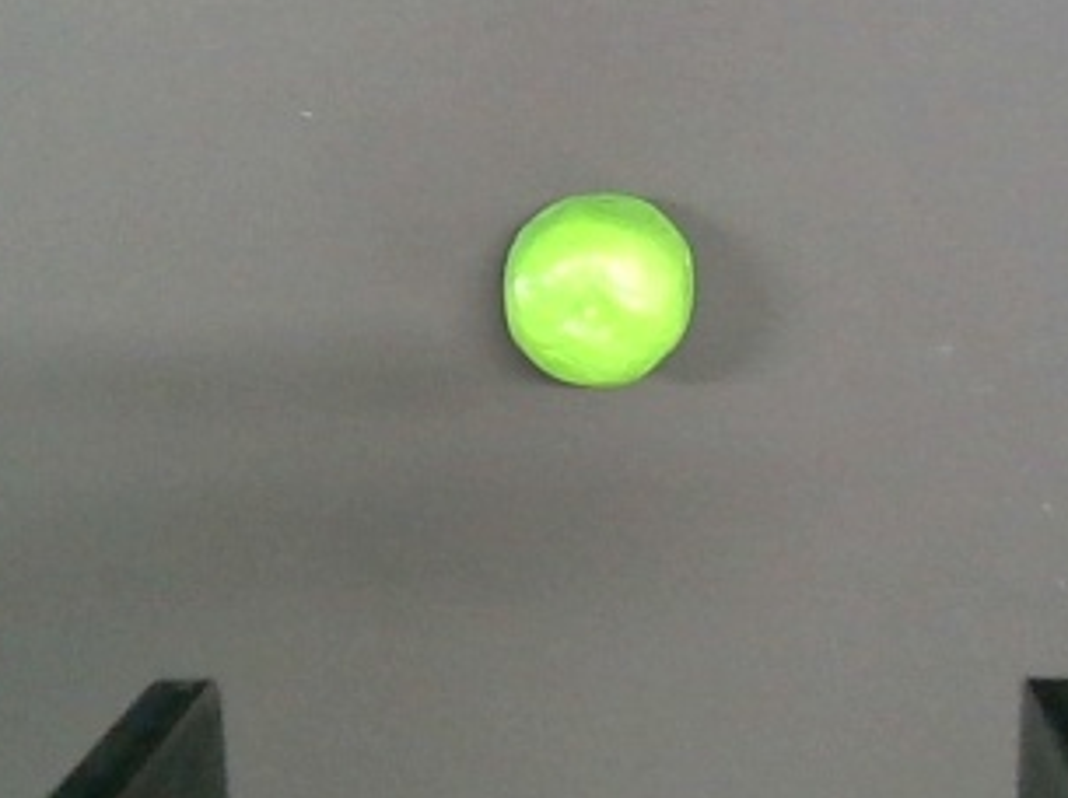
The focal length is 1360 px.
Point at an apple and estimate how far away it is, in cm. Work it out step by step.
Location: (604, 292)
Opposite edges: (502, 290), (695, 290)
Apparent span = 695 - 502 = 193 px
True span ≈ 7.7 cm
Distance from the camera = focal length × true span / apparent span = 1360 × 7.7 / 193 = 54.3 cm
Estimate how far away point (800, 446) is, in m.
0.611
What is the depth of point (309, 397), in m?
0.609
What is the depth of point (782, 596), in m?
0.626
